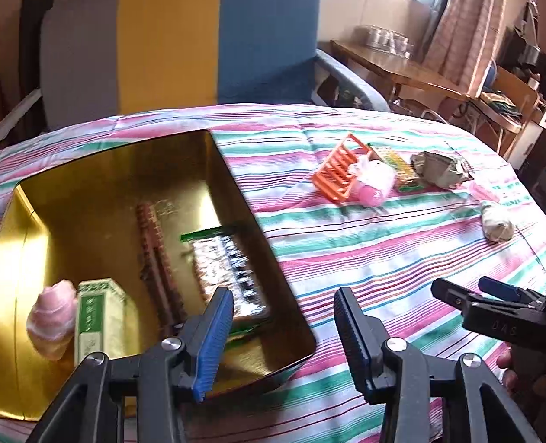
| the spot at (344, 290) distance from viewpoint | 0.110 m. |
| camera-to-spot at (346, 178) distance | 0.324 m. |
| straight-line distance the spot at (346, 178) to the spot at (77, 218) | 0.335 m. |
| farther from camera (the spot at (77, 218) vs the spot at (184, 350)) | The spot at (77, 218). |
| farther one between the spot at (122, 320) and the spot at (385, 370) | The spot at (122, 320). |
| distance the spot at (344, 290) to the spot at (385, 370) | 0.044 m. |
